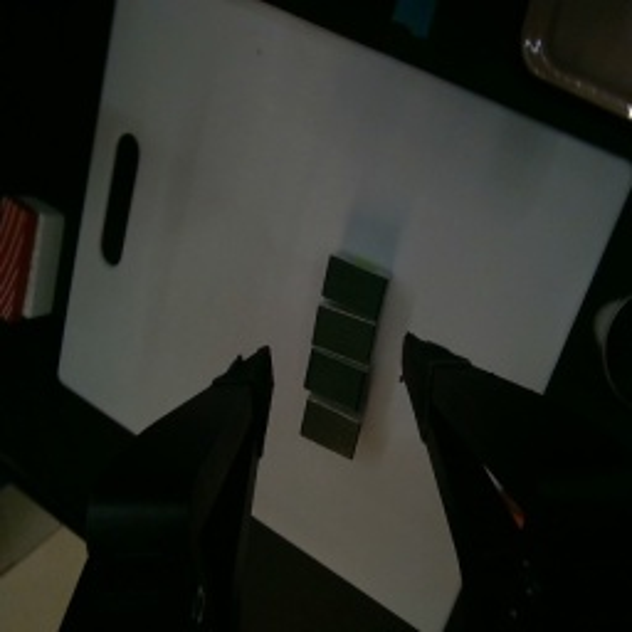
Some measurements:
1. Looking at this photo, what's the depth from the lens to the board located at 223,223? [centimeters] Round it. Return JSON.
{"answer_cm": 27}
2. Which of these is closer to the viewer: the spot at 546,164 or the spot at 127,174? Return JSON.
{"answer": "spot at 546,164"}
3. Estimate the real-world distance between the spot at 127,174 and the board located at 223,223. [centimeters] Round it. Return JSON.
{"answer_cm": 9}
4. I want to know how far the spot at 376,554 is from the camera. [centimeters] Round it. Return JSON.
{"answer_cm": 27}
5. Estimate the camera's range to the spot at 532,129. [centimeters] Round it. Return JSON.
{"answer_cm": 22}
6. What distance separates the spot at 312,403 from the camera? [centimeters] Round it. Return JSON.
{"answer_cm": 25}
